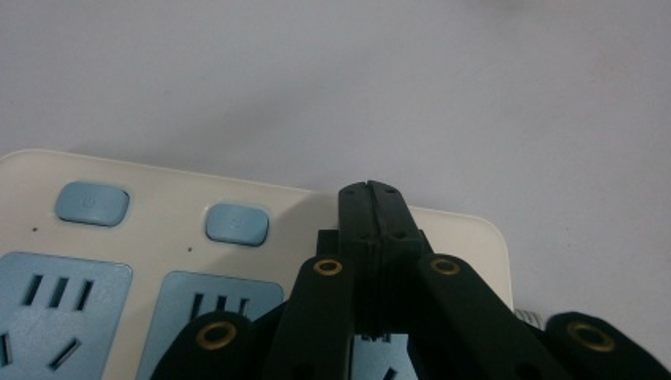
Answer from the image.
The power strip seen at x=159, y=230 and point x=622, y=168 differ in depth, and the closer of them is the power strip seen at x=159, y=230.
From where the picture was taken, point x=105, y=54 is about 15.5 cm away.
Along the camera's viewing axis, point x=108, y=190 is 10.3 cm out.
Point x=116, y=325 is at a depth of 9.2 cm.
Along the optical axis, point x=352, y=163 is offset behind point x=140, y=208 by 5.3 cm.
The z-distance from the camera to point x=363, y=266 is 7.9 cm.
